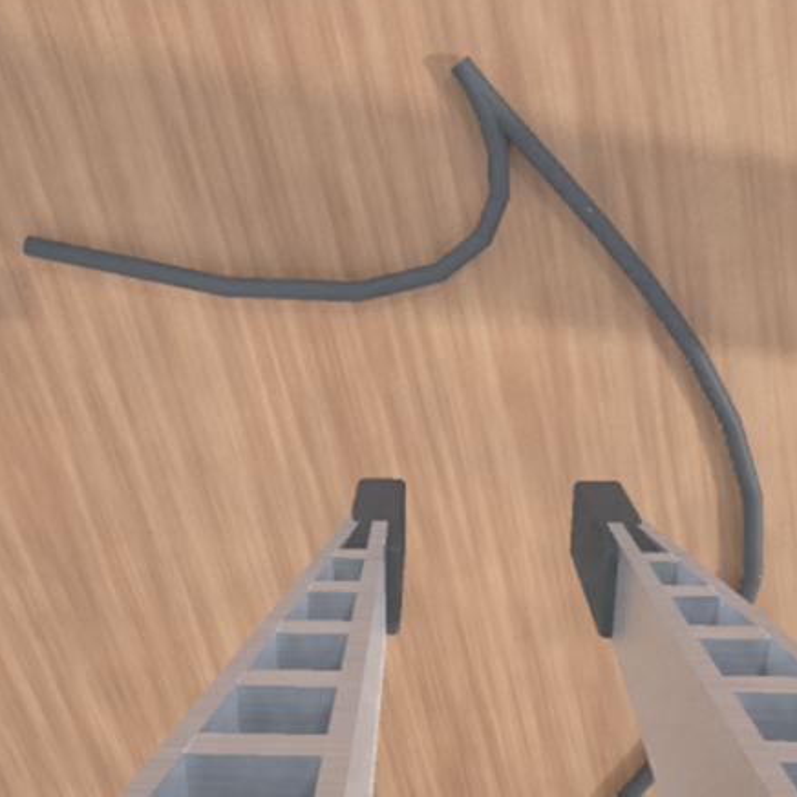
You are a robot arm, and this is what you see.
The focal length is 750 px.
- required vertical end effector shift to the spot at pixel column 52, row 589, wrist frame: Down by 7.5 cm
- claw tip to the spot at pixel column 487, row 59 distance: 12.1 cm
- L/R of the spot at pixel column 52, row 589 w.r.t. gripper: Left
